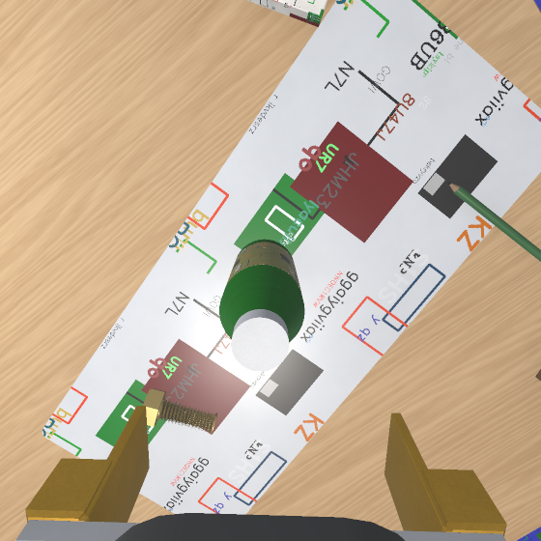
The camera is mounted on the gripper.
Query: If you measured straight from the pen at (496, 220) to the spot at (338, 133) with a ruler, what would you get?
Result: 15.5cm
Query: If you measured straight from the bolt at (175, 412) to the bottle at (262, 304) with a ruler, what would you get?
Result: 21.0cm
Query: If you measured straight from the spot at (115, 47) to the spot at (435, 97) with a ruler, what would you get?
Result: 26.2cm
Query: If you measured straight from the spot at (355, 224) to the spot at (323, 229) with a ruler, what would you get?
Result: 2.9cm
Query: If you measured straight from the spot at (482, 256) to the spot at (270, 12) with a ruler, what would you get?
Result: 27.3cm
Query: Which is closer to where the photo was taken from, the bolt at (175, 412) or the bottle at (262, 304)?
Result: the bottle
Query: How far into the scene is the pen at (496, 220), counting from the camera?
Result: 36.3cm
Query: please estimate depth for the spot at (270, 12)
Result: 33.3cm
